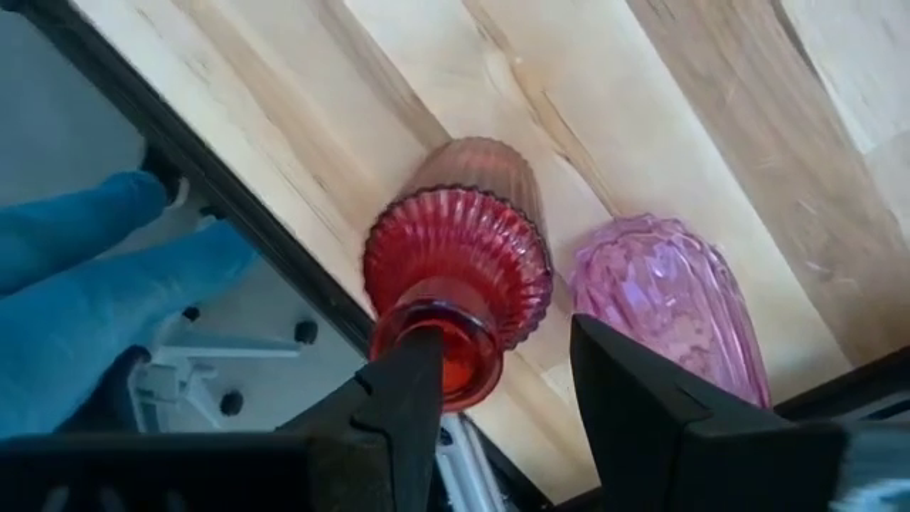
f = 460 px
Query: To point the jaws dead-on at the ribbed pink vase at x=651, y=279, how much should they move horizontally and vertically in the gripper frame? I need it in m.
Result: Aligning the claw with the ribbed pink vase at x=651, y=279 in the tool frame takes 0.067 m to the right and 0.020 m down.
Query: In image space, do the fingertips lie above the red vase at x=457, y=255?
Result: No.
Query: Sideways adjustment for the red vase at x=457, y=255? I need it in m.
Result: 0.013 m to the left to line up with the red vase at x=457, y=255.
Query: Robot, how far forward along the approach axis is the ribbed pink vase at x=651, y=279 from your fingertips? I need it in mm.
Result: Approx. 81 mm.
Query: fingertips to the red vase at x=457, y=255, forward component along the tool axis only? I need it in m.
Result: Looks like 0.019 m.
